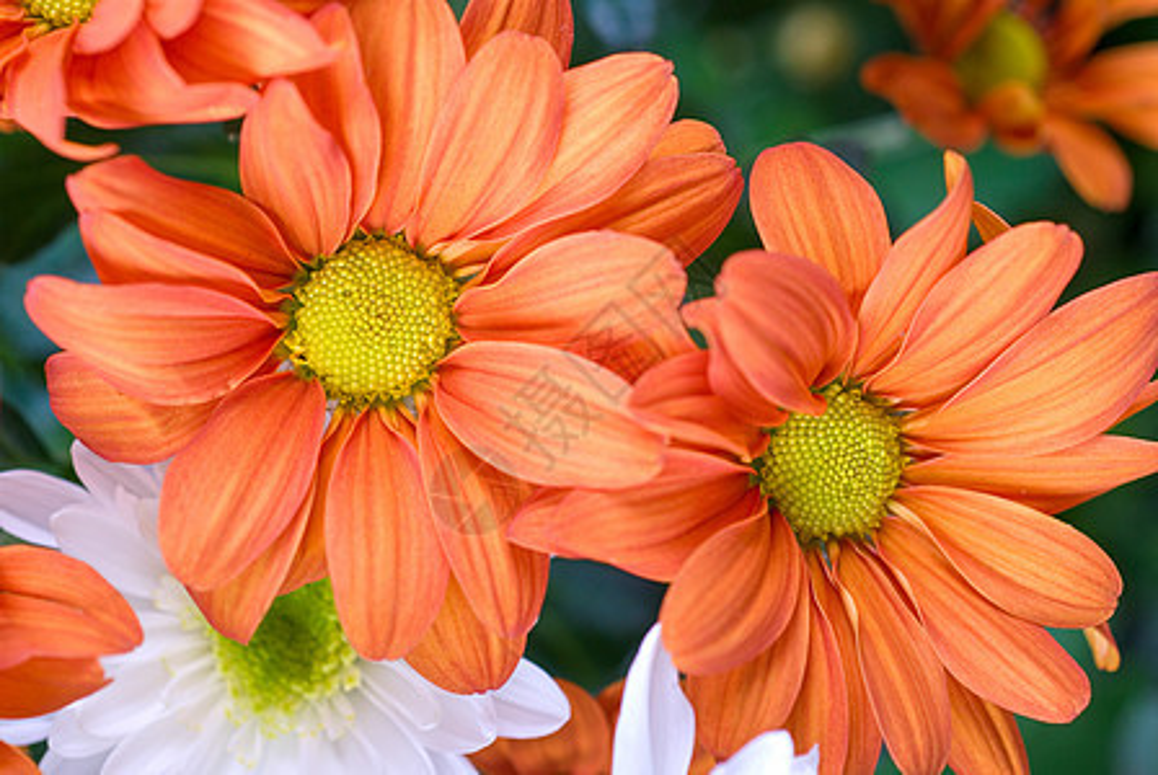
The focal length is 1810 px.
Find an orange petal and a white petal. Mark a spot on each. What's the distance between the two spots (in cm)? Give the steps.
Orange petal: pixel (153, 337), depth ≈ 17.2 cm
White petal: pixel (531, 703), depth ≈ 19.0 cm
Gap in the image plane ≈ 5.2 cm
Depth gap = 19.0 - 17.2 = 1.8 cm
Distance = sqrt(gap in the image plane^2 + depth gap^2) = sqrt(5.2^2 + 1.8^2) = 5.5 cm
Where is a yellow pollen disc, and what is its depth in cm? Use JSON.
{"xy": [370, 321], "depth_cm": 18.9}
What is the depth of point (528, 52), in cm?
17.6
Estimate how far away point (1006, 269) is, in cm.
18.4
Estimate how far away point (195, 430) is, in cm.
18.1
